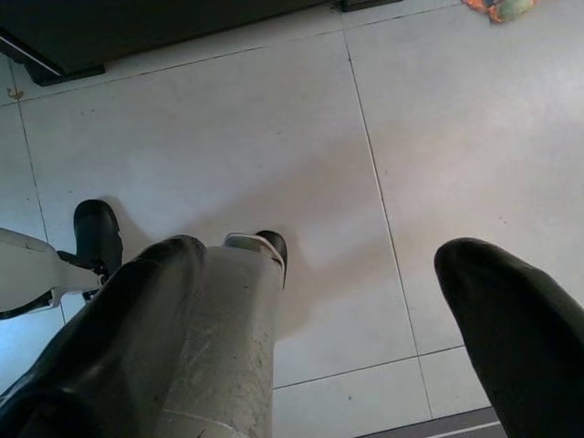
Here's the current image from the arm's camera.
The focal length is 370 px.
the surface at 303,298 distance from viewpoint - 624 millimeters
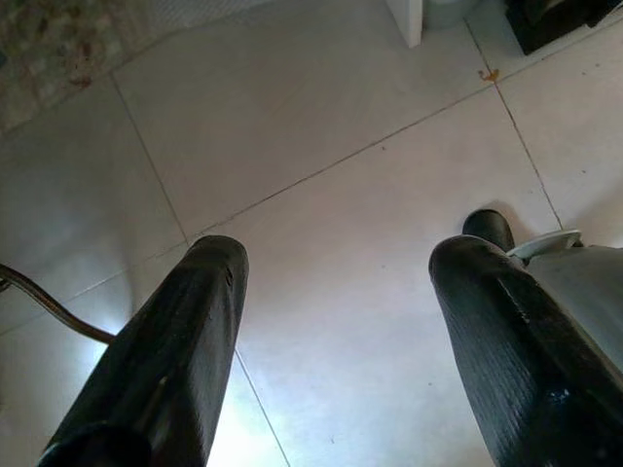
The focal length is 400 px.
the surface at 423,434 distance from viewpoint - 651 millimeters
